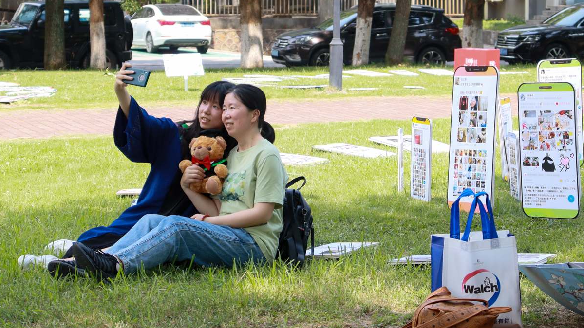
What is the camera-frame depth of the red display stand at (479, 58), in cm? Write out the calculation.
Opposite edges: (454, 58), (499, 57)
Real span parallel to the image plane ≈ 38.7 cm
Span in the image = sqrt((499 - 454)^2 + (58 - 57)^2) = 45 px
Focal length ≈ 1650 px
Distance from the camera = focal length * real span / span in the image = 1650 * 38.7 / 45 = 1419.0 cm
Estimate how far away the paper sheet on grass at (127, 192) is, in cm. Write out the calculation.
Opposite edges: (116, 192), (141, 191)
Real span parallel to the image plane ≈ 21.4 cm
Span in the image = sqrt((141 - 116)^2 + (192 - 191)^2) = 25 px
Distance from the camera = focal length * real span / span in the image = 1650 * 21.4 / 25 = 1412.4 cm
